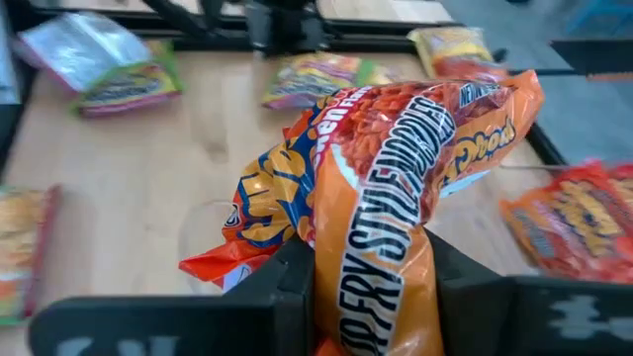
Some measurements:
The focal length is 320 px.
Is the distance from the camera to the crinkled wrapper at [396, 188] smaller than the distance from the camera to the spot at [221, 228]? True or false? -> True
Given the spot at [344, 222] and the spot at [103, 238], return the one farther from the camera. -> The spot at [103, 238], it's more distant.
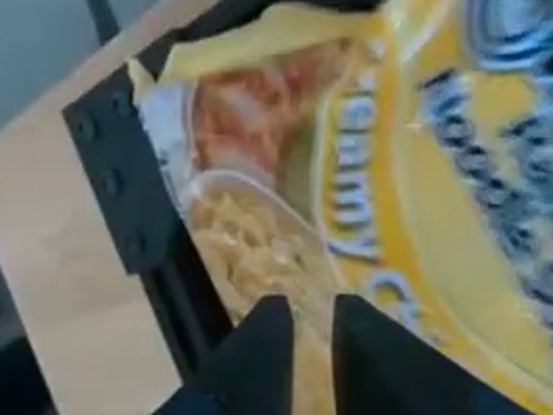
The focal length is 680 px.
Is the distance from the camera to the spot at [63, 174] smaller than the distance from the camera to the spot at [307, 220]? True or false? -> False
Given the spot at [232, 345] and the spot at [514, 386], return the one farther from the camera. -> The spot at [514, 386], it's more distant.
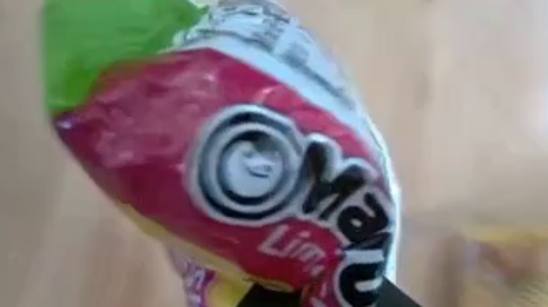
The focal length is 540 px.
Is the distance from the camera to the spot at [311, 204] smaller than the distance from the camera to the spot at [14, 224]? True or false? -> True
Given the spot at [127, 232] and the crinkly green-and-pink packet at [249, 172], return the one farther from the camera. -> The spot at [127, 232], it's more distant.
